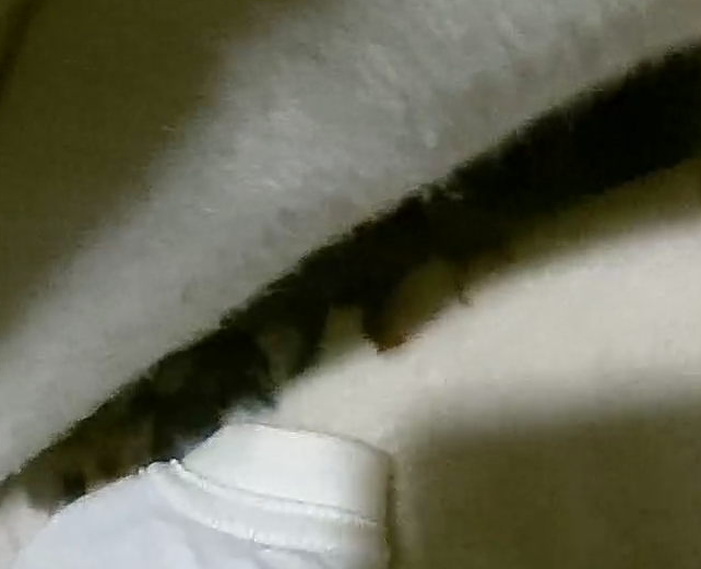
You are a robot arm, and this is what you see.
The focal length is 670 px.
i need the depth for the surface at <388, 55>
Answer in cm.
About 7.7 cm.

Is the surface at <609, 494> at less than 20 cm from the camera?
Yes.

How far would I have to move to get from the surface at <609, 494> to the surface at <351, 303> in a straight line (cm)?
Roughly 6.9 cm in a straight line.

